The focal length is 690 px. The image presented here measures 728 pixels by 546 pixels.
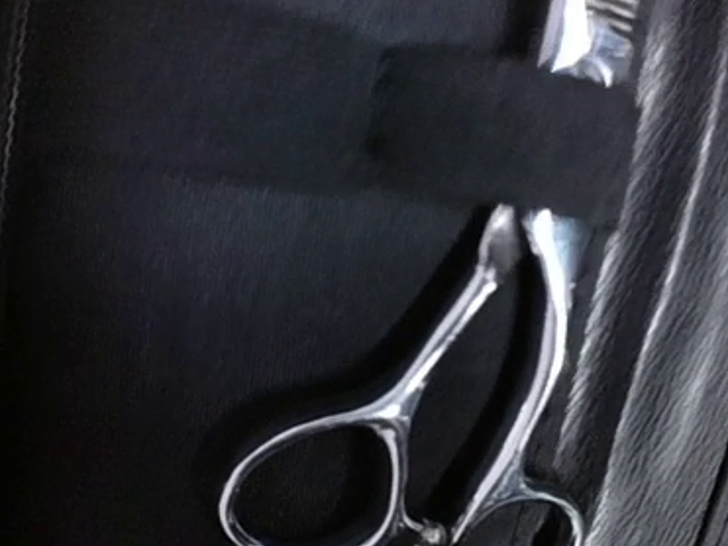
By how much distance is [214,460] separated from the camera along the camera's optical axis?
9.5 centimetres

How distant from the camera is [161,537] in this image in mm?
97

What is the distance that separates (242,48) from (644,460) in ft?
0.276

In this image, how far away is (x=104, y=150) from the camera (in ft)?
0.277

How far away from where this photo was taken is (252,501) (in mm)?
97

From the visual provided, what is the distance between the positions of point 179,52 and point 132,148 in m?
0.013

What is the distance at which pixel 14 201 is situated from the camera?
0.288 feet

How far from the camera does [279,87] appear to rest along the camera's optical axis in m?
0.084

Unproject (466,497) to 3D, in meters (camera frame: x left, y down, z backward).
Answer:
(-0.014, 0.033, -0.097)

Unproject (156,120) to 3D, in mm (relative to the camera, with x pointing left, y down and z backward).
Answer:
(27, -19, -84)

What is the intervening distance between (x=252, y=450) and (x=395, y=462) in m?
0.020

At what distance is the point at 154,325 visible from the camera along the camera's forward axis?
0.091 m

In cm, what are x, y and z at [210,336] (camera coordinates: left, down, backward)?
(2.1, 0.9, -9.2)

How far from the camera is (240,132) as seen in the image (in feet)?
0.277

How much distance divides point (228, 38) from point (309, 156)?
1.8cm

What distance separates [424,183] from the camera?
8.6 cm

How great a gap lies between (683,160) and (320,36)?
53 millimetres

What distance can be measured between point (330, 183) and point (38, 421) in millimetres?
55
